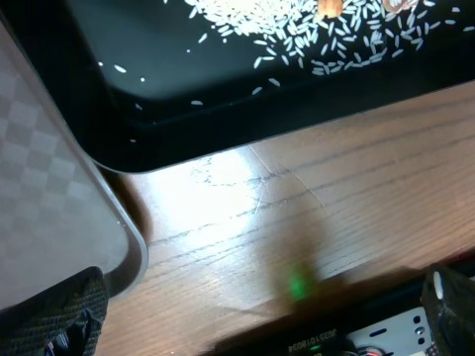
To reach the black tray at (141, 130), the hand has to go left.
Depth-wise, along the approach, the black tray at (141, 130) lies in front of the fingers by 105 mm.
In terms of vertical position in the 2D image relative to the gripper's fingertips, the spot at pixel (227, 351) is further down.
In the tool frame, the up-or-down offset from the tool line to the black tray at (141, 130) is 19 mm up.
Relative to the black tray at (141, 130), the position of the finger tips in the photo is lower.
